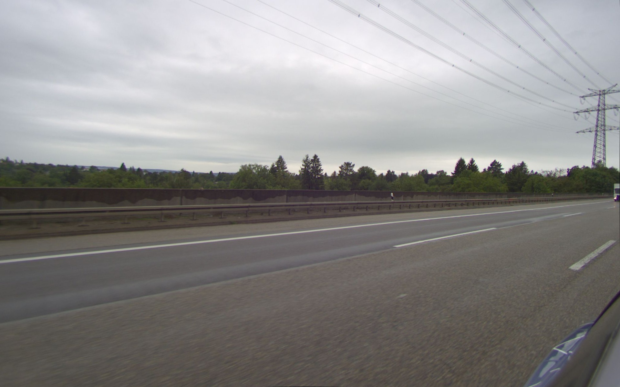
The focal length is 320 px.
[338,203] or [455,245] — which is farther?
[338,203]

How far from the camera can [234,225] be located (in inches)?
505

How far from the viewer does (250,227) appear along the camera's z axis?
488 inches

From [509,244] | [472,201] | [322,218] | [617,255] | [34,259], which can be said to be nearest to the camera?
[34,259]

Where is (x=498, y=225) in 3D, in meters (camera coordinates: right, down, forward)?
(7.97, 1.44, 13.29)

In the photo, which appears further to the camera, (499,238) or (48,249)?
(499,238)

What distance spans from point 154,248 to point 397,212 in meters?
16.0

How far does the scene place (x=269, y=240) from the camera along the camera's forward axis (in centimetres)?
932

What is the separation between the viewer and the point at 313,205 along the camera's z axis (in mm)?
18085

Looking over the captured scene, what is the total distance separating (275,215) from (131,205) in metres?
6.53

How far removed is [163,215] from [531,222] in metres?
17.0

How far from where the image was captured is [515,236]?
10.5 m

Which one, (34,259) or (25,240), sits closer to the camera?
(34,259)

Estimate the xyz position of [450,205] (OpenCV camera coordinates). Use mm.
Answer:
(12441, 1345, 27605)

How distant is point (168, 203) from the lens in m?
14.2

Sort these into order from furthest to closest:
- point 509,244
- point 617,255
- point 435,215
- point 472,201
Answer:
point 472,201
point 435,215
point 509,244
point 617,255

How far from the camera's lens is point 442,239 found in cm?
978

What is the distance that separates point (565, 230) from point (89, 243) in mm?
16006

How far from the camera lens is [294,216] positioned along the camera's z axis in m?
16.6

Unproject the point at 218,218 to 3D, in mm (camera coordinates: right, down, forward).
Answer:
(-3971, 1233, 14494)

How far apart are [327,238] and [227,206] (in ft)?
22.1

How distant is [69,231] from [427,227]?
12.6m

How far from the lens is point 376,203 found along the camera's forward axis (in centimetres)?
2188
